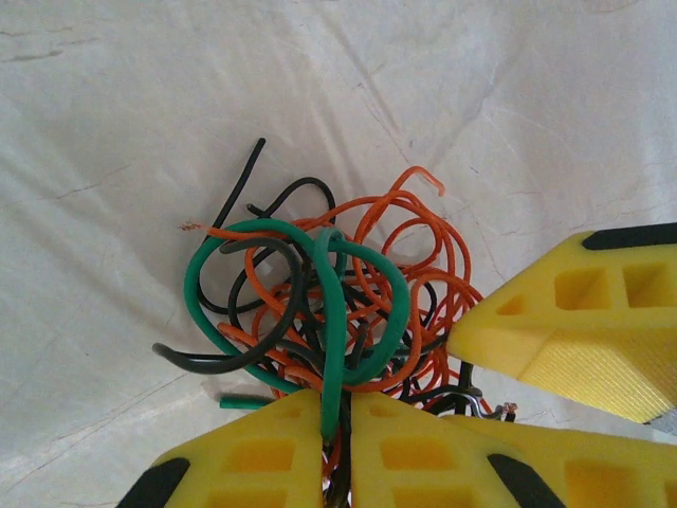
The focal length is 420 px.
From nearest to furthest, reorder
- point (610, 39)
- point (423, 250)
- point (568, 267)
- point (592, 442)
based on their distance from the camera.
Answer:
point (592, 442) < point (568, 267) < point (423, 250) < point (610, 39)

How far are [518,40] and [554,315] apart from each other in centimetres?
12.3

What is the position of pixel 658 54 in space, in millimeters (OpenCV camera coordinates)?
(174, -107, 220)

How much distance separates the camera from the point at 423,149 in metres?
0.142

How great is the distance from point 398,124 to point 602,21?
0.131m

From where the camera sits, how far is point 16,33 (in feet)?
0.265

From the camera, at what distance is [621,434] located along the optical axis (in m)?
0.283

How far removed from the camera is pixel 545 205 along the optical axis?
18.7 cm

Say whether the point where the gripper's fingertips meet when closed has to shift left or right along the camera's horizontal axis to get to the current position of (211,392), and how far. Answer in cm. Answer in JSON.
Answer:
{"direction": "left", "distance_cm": 3.5}

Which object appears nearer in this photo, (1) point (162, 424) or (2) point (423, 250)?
(1) point (162, 424)

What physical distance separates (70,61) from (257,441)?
85 mm

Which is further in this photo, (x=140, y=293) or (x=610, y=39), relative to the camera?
(x=610, y=39)

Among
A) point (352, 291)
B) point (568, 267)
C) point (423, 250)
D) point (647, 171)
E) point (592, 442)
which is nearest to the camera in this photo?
point (592, 442)

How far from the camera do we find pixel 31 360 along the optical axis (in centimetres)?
9.1

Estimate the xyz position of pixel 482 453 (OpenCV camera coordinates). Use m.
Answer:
(0.023, 0.031, 0.064)

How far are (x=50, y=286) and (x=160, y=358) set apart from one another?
0.031m

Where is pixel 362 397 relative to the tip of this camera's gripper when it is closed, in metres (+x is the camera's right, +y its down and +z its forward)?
(0.005, -0.006, -0.008)

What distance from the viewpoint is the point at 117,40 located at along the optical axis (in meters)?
0.090

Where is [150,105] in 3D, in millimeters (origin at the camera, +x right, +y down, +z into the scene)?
(-42, -35, 95)

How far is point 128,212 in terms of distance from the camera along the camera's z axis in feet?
0.318

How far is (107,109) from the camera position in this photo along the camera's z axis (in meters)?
0.091

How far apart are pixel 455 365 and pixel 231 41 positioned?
0.456 feet

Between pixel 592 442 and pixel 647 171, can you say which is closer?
pixel 592 442

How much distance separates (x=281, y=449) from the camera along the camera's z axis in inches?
2.77

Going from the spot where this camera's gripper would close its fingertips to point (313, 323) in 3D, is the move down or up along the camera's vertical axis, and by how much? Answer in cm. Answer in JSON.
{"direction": "up", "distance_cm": 1.8}

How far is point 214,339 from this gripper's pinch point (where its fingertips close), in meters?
0.037
